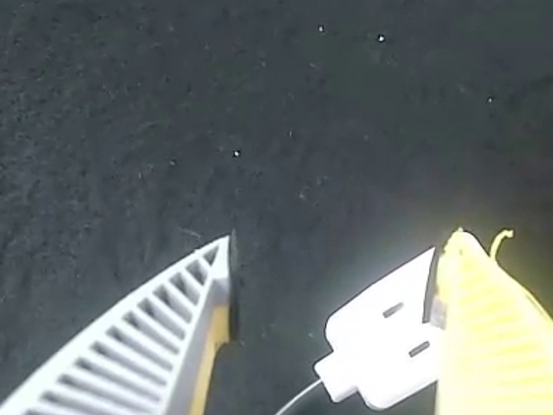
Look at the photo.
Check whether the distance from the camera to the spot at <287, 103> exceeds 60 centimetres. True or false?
False
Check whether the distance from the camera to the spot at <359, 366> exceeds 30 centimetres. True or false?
False
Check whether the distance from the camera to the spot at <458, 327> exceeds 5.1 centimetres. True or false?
True
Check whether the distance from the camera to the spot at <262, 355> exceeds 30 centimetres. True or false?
False
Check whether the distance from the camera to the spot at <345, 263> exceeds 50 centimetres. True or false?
False
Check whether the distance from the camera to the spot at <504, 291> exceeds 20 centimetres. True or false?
False
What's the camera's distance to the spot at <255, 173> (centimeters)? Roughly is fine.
Roughly 23 centimetres from the viewpoint.
